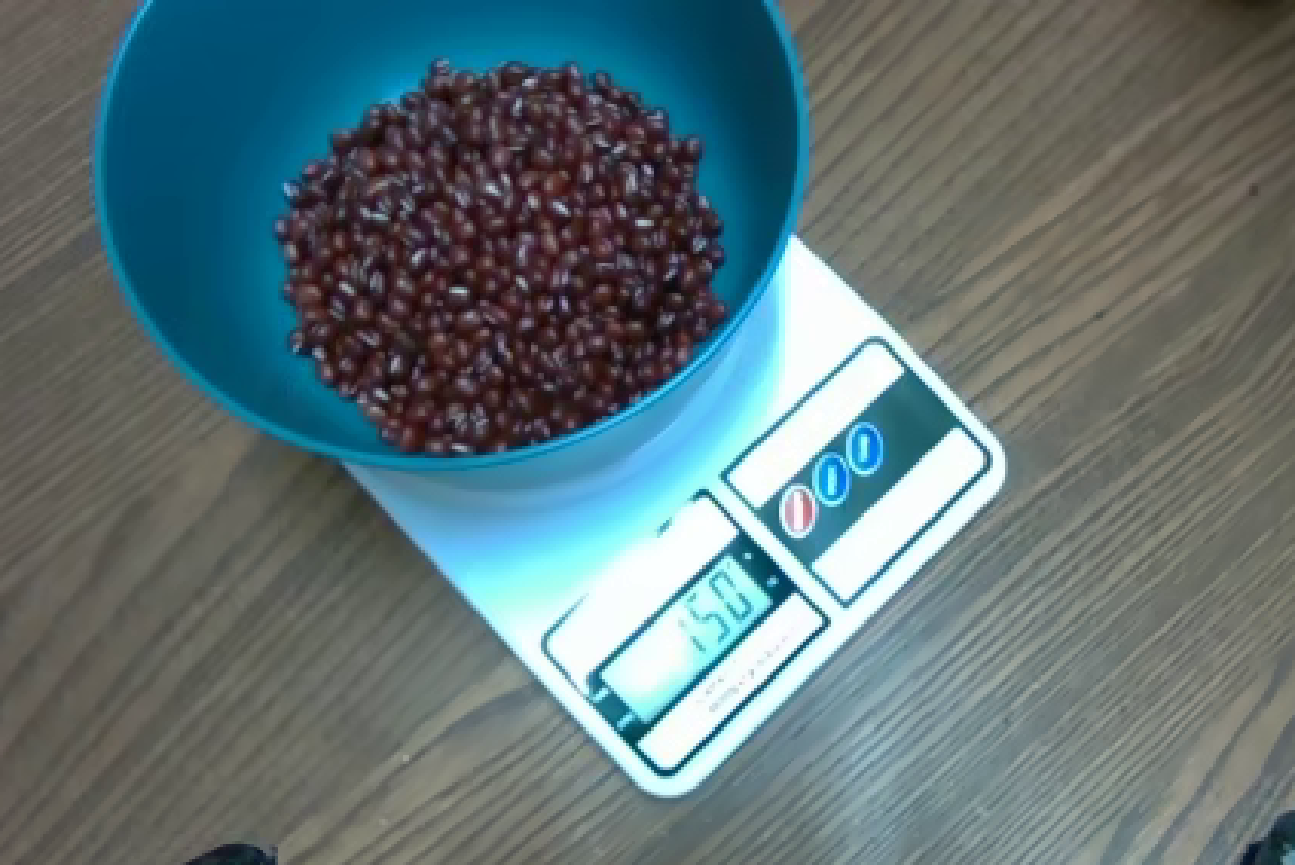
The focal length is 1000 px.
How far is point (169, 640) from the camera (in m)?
0.307
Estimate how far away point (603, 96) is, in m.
0.298
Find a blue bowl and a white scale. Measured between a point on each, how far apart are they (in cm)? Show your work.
Blue bowl: pixel (248, 74), depth: about 26.6 cm
White scale: pixel (676, 579), depth: about 29.6 cm
Difference across the image: about 17.8 cm
Depth difference = 29.6 - 26.6 = 3.0 cm
Straight-line distance = sqrt(difference across the image^2 + depth difference^2) = sqrt(17.8^2 + 3.0^2) = 18.1 cm
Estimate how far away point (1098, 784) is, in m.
0.306
